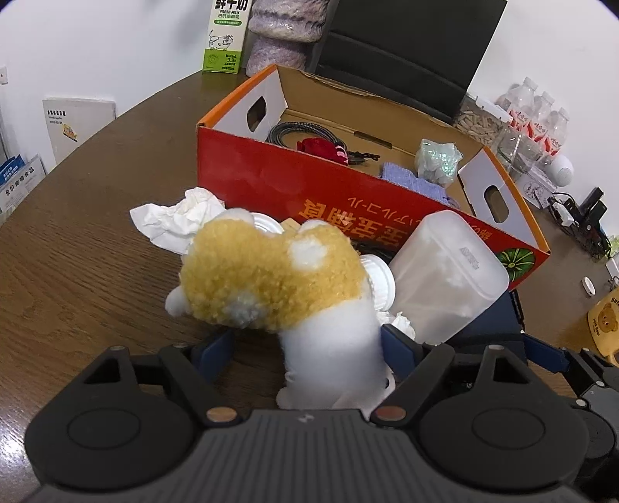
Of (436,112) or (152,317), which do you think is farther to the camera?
(436,112)

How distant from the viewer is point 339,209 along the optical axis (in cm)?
21.3

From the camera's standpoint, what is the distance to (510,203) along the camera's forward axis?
28.0 centimetres

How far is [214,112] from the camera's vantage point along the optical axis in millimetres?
190

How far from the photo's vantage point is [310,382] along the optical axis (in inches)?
4.85

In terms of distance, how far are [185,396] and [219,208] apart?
16.0 cm

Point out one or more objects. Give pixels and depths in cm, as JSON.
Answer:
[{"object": "crumpled white tissue", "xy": [176, 220], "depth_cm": 18.7}, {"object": "plush toy", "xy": [279, 286], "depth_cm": 13.1}, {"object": "brown wooden table", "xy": [77, 271], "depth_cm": 16.2}]

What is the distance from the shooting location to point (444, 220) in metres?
0.155

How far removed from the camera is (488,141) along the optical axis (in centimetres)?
44.4

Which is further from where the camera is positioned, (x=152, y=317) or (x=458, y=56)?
(x=458, y=56)

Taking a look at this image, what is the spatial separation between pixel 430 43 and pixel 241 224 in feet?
1.493

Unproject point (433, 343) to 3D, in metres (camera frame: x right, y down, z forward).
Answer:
(0.081, 0.054, 0.167)

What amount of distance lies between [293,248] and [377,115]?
1.020 feet

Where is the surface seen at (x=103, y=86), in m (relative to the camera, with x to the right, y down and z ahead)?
(-0.603, -0.511, 0.577)

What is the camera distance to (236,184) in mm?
209

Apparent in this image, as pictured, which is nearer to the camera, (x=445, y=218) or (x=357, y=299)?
(x=357, y=299)

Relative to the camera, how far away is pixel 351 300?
135 millimetres

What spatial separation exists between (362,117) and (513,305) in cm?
30.7
